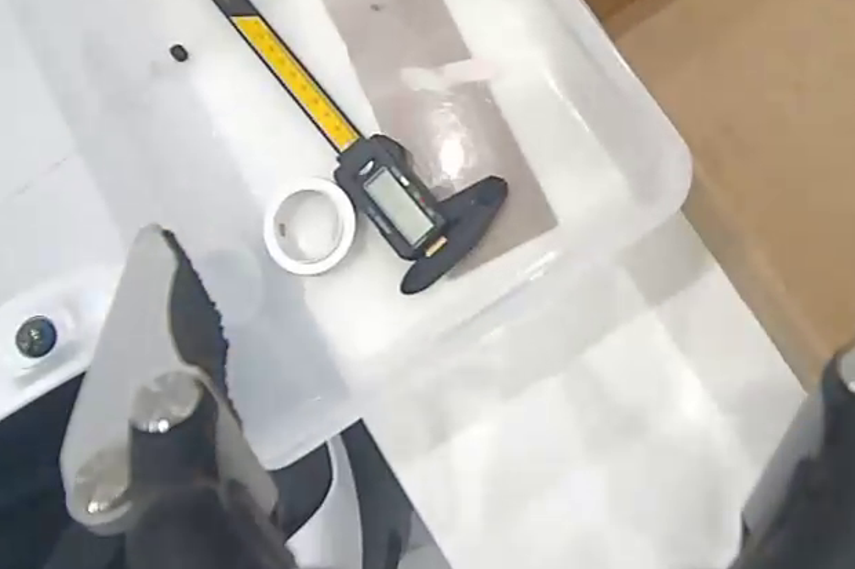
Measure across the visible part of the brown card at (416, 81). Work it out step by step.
Physical size ≈ 6.0 cm
Opposite edges: (370, 106), (472, 52)
Apparent size = √((472 − 370)² + (106 − 52)²) = 115 px
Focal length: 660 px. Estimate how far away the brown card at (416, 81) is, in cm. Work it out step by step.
Distance from the camera = focal length × physical size / apparent size = 660 × 6.0 / 115 = 34.4 cm
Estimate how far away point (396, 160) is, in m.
0.325
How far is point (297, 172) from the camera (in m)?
0.348
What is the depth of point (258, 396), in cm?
25.8
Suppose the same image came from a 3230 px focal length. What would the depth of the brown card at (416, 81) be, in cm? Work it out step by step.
Distance from the camera = focal length × physical size / apparent size = 3230 × 6.0 / 115 = 168.5 cm
